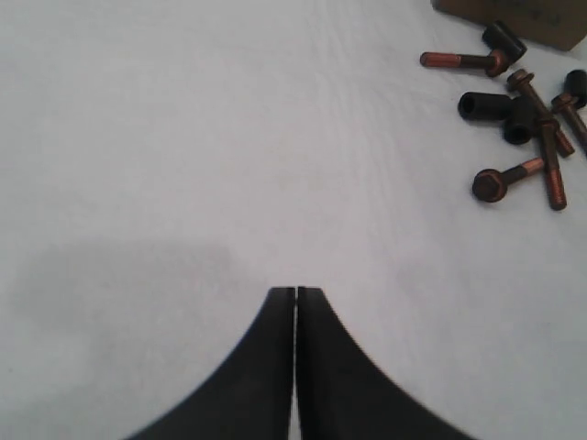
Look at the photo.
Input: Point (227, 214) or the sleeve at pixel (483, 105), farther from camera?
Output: The sleeve at pixel (483, 105)
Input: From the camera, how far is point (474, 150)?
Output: 305 mm
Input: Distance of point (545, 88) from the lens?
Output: 378 mm
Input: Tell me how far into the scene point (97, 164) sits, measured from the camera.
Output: 204 mm
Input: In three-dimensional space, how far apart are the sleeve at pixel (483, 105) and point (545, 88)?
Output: 106 mm
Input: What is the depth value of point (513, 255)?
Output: 268 mm
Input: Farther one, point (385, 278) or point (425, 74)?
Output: Point (425, 74)
